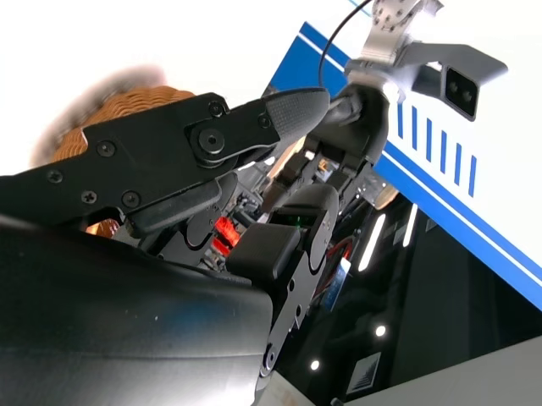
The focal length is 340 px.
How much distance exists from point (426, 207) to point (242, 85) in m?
0.937

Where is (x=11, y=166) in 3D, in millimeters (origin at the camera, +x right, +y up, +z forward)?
(-223, 33, 281)

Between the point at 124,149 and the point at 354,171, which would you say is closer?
the point at 124,149

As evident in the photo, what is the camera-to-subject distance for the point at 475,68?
286 mm

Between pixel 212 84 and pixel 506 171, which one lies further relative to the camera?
pixel 506 171

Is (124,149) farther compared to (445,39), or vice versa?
(445,39)

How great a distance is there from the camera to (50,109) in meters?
0.275

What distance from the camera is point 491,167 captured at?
1045 millimetres

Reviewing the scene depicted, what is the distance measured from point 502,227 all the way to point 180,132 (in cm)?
131.5

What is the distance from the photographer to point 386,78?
34.3 cm

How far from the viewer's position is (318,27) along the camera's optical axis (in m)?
1.206

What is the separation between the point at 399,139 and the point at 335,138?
93.7cm

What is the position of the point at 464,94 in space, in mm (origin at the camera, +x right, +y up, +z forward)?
(173, 101, 300)

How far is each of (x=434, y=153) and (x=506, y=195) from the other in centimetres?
25.6

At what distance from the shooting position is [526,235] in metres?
1.083

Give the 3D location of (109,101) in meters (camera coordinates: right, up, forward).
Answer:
(-0.156, 0.099, 0.317)

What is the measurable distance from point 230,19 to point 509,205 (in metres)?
1.072

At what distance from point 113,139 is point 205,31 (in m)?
0.372

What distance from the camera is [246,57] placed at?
21.31 inches

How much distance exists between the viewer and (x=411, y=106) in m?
1.113

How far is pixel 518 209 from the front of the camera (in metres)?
1.056

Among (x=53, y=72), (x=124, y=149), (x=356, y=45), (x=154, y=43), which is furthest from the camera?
(x=356, y=45)

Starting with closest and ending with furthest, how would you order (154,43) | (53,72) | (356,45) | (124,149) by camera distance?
(124,149) < (53,72) < (154,43) < (356,45)
